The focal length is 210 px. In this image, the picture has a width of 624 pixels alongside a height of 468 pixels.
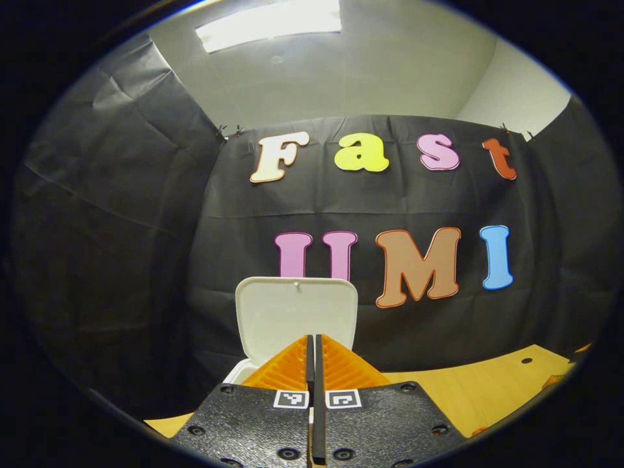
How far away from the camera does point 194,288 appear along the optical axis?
771 mm

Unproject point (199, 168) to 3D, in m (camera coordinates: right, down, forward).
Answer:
(-0.532, -0.349, 0.819)

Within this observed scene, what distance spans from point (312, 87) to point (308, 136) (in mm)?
1494

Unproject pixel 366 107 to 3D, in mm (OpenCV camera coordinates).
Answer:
(631, -1685, 1920)

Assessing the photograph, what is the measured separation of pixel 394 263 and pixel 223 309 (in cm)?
68.2

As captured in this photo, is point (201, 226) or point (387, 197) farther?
point (201, 226)

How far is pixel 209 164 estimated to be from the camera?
898 millimetres

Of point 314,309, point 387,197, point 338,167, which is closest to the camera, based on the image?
point 314,309

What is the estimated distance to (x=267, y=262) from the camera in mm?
738

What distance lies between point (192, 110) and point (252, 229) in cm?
74.9

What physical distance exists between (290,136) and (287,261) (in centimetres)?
69.5

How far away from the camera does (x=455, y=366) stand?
1.558 ft

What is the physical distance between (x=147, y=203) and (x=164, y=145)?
0.903 feet

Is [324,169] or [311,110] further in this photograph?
[311,110]

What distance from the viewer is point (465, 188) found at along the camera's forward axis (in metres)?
0.61

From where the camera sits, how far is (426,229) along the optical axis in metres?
0.62

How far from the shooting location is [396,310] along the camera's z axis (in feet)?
1.96

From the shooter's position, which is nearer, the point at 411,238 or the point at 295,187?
the point at 411,238

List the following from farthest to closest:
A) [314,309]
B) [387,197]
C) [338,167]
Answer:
[338,167] → [387,197] → [314,309]

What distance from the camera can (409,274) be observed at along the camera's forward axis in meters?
0.60

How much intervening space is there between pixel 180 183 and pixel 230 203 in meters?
0.25

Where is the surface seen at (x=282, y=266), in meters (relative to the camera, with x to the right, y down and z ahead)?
(-0.106, 0.133, 0.719)

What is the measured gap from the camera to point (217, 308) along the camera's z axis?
74.1 cm
